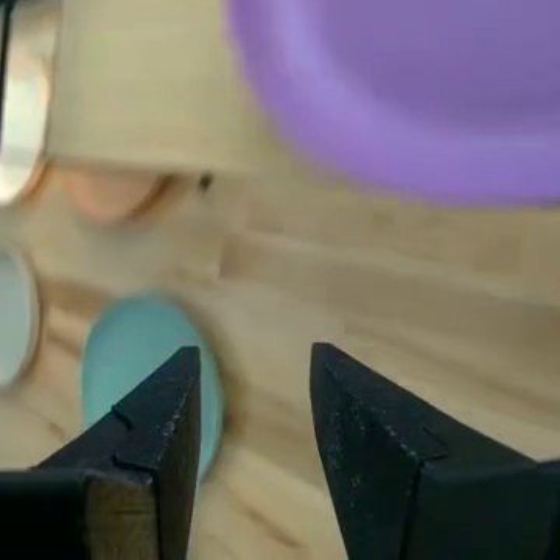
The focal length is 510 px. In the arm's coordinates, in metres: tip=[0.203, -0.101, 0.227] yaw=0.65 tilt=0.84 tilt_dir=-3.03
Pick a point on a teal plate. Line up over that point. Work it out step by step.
Teal plate: at (142, 329)
Going straight down, the gripper lands at: (523, 323)
Error right in the picture ≈ -0.315 m
Error up in the picture ≈ -0.017 m
Picture right, in the arm's axes = (cos(yaw), sin(yaw)) = (cos(0.65), sin(0.65)) = (0.796, 0.605)
Picture up, in the arm's axes = (-sin(yaw), cos(yaw)) = (-0.605, 0.796)
Move = error right × picture right + error up × picture up = -0.315 × (0.796, 0.605) + (-0.017) × (-0.605, 0.796) = (-0.240, -0.204) m
Target = tip + move = (0.203, -0.101) + (-0.240, -0.204) = (-0.037, -0.305) m
Length of the move = √((-0.240)² + (-0.204)²) = 0.315 m
Already lined up (within 0.02 m)? 0.315 ≥ 0.02, so no
